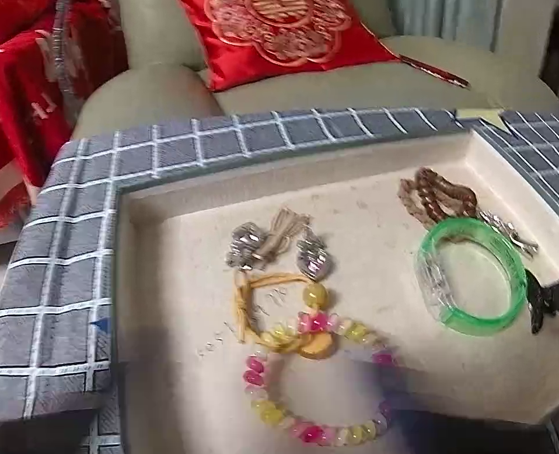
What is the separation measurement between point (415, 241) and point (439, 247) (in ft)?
0.056

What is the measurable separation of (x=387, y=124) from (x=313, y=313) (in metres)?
0.237

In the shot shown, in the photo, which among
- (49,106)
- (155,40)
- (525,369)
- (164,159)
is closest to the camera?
(525,369)

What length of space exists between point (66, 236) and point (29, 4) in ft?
2.948

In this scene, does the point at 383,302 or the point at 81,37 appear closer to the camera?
the point at 383,302

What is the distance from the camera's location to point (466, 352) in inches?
6.61

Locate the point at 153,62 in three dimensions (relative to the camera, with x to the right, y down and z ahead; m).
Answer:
(-0.316, -0.427, 0.819)

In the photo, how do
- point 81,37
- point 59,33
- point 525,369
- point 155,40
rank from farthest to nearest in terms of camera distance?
point 81,37 > point 155,40 > point 59,33 > point 525,369

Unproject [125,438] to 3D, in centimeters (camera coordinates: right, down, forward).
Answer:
(-5.8, 8.2, 11.3)

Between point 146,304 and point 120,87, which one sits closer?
point 146,304

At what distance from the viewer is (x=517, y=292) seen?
0.181 metres

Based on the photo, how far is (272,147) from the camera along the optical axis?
0.306 meters

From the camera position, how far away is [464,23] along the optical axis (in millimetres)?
798

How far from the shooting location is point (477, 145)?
0.275m

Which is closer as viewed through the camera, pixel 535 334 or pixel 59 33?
pixel 535 334

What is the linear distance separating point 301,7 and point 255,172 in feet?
2.064

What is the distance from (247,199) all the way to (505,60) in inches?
33.86

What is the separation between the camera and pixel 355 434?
139mm

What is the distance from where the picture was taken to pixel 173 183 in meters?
0.227

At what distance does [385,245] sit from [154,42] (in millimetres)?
837

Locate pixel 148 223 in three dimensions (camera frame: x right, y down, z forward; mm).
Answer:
(-89, -3, 234)

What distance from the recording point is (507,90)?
601 mm

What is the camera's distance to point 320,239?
0.225 meters
